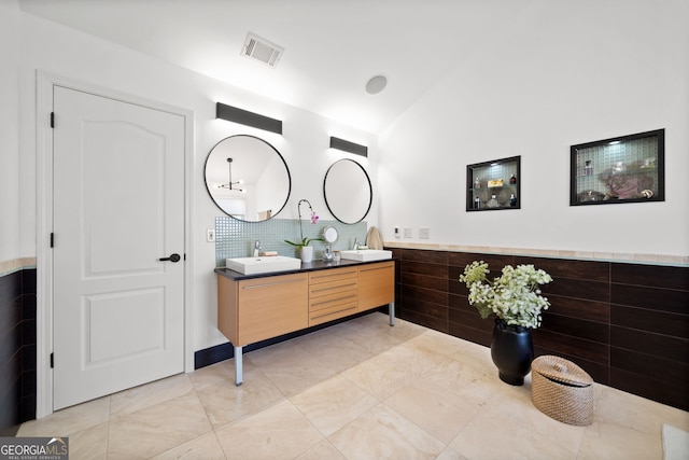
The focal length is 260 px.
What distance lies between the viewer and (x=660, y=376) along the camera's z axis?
5.84 ft

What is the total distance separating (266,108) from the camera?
262 cm

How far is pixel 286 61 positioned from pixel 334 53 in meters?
0.43

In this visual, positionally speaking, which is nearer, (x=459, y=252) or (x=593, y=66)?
(x=593, y=66)

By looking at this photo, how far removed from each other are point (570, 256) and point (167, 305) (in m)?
3.25

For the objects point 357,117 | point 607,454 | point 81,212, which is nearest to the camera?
point 607,454

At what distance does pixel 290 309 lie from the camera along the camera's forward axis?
2.23 m

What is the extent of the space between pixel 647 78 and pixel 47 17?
13.0 ft

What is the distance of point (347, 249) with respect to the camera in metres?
3.38

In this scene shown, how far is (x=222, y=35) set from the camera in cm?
201

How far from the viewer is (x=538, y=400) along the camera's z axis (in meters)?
1.75

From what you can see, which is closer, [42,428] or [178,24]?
[42,428]

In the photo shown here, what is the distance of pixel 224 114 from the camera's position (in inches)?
91.2

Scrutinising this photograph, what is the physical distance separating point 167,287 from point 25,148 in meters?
1.19

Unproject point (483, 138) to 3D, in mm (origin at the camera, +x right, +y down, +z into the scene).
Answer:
(1406, -923, 2670)

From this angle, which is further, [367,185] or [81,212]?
[367,185]

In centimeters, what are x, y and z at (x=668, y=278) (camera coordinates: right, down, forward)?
(214, 32, 175)

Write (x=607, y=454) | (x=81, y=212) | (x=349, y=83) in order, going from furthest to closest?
(x=349, y=83) → (x=81, y=212) → (x=607, y=454)

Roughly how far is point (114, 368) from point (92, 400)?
0.21 m

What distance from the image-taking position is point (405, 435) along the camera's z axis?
1531mm

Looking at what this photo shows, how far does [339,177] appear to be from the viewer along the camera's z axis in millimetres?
3271

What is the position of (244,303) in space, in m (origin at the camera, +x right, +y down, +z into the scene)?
(-0.74, 0.55, 1.98)

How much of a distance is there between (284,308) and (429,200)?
6.60ft
